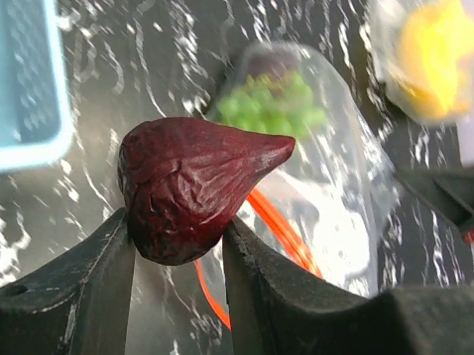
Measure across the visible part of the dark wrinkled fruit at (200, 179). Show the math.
True size ≈ 4.7 cm
Opposite edges: (185, 262), (211, 123)
Size in the image = √((211 - 185)² + (262 - 123)²) = 141 px
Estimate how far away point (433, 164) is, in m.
0.599
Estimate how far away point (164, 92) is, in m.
0.339
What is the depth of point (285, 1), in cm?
42.9
